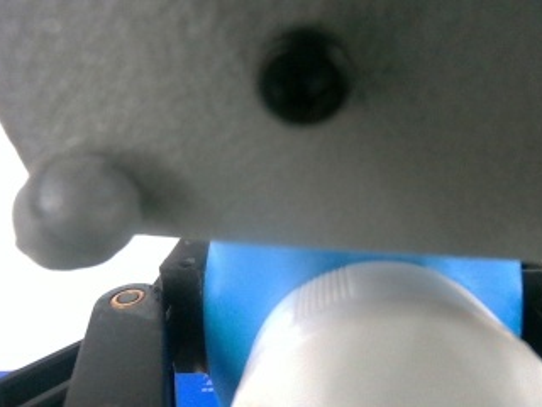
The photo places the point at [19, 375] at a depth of 8 cm.
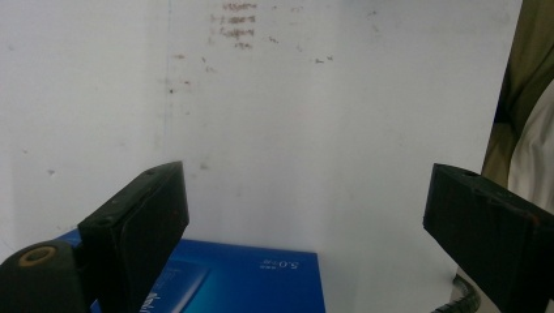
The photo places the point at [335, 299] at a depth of 29 cm.
